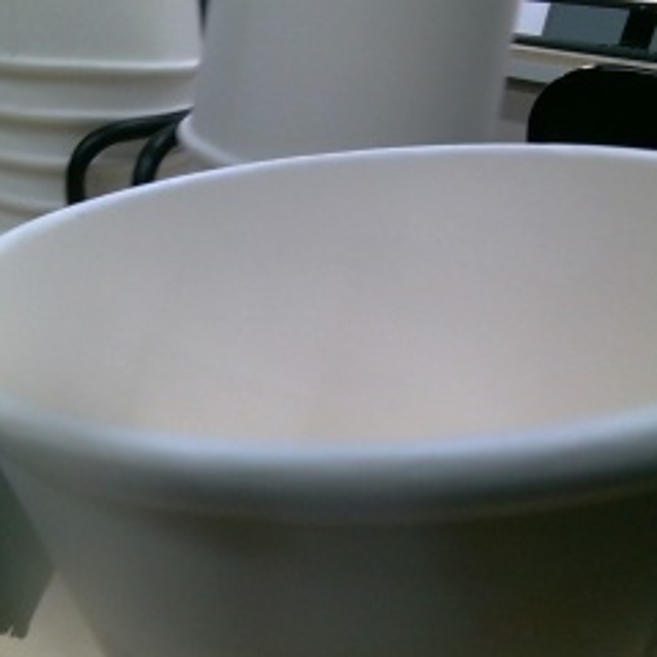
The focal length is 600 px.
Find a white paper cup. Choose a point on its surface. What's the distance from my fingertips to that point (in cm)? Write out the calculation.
Where the fingertips would meet: pixel (339, 362), depth ≈ 11.2 cm
White paper cup: pixel (359, 75), depth ≈ 12.3 cm
Ahead = object depth - fingertip depth = 12.3 - 11.2 = 1.1 cm
Right of the fingertips ≈ 0.5 cm
Down from the fingertips ≈ -5.9 cm
Straight-line distance = √(ahead² + right² + down²) = √(1.1² + 0.5² + (-5.9)²) = 6.0 cm
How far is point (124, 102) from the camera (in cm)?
18.5
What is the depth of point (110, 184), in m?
0.192
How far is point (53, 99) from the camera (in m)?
0.176
